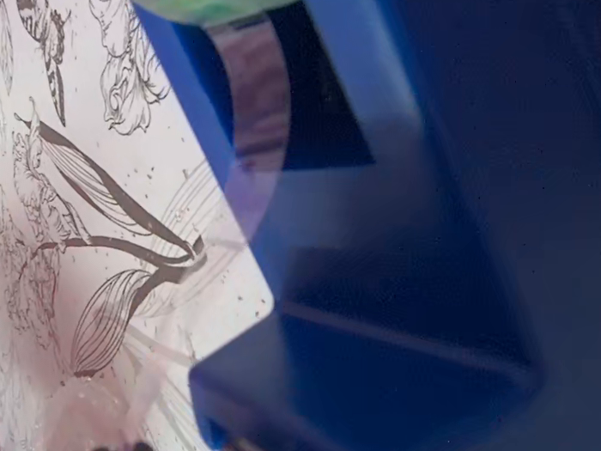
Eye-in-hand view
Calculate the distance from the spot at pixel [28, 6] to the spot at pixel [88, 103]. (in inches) Best guess: 3.8 in.
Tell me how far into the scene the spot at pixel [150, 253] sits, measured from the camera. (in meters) Roughly 0.259 m from the viewpoint.
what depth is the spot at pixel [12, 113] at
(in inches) I'd estimate 15.4 in.
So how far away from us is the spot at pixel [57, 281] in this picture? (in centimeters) The spot at pixel [57, 281] sits about 38.4 cm away.
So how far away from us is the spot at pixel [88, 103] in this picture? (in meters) The spot at pixel [88, 103] sits about 0.277 m away.
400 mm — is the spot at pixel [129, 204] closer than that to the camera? yes
